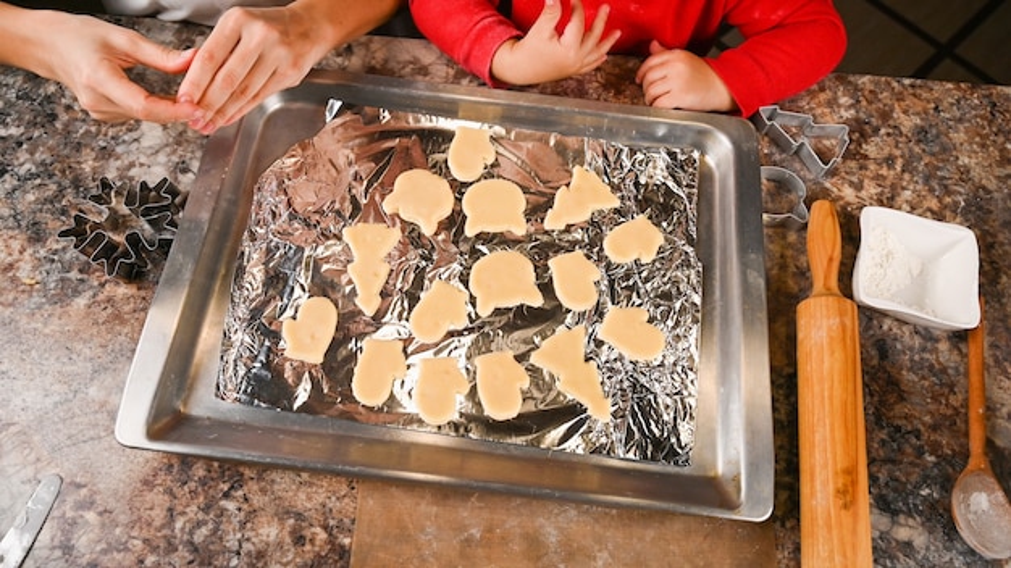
true width of the metal cookie cutter located at (128, 226) (m) ... 0.084
the small white bowl - width (m) ... 0.099
the raw cookie dough shape located at (574, 370) tip-to-tip length (m) ... 0.070
the metal baking sheet size along longest axis (m) ... 0.420
the metal cookie cutter located at (128, 226) camera depth (m) ... 0.708
sensor-to-small white bowl distance (m) ... 0.739
camera depth of the metal baking sheet (m) ... 0.666
